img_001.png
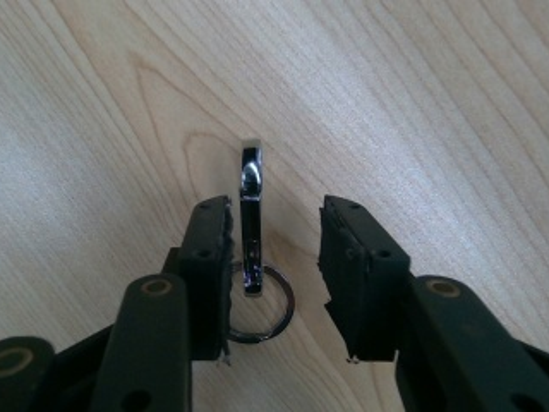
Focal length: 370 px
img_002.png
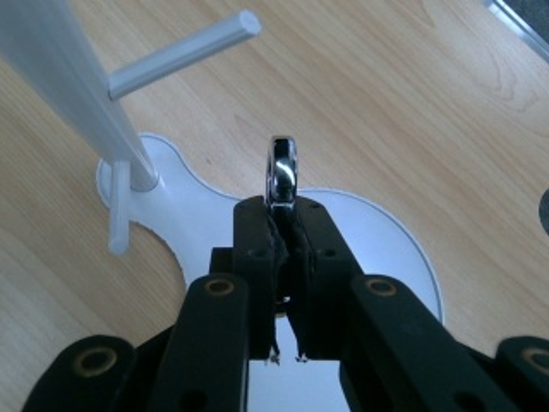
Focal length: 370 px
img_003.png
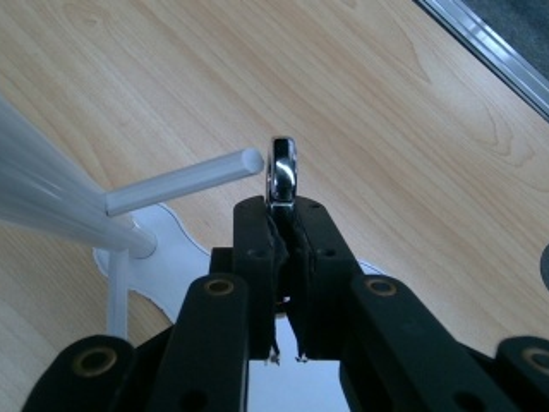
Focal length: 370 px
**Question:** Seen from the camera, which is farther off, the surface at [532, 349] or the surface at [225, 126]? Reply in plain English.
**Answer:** I think the surface at [225, 126].

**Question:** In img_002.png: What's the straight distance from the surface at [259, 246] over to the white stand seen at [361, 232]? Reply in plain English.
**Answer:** Somewhere around 177mm.

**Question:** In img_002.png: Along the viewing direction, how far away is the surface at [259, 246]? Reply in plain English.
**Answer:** Roughly 85mm from the viewpoint.

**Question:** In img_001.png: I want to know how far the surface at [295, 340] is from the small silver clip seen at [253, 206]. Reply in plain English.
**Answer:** Somewhere around 62mm.

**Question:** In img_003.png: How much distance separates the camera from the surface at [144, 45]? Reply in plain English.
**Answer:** About 265mm from the camera.

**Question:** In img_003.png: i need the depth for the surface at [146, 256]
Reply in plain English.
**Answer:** Roughly 225mm from the viewpoint.

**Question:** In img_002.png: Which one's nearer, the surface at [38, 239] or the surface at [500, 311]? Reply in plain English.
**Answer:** Pretty sure it's the surface at [38, 239].

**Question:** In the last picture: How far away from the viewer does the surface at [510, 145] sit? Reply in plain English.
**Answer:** I'd say 301mm.

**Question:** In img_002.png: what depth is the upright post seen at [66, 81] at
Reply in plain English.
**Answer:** Roughly 94mm from the viewpoint.

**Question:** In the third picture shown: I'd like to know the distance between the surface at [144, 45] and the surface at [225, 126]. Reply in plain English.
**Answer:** Estimated: 85mm.

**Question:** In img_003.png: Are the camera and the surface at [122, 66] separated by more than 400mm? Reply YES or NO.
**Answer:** NO

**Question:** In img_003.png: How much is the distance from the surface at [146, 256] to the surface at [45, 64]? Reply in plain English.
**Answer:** It comes to 157mm.

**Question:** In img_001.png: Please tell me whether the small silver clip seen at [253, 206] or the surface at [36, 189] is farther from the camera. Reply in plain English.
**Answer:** Looks like the surface at [36, 189].

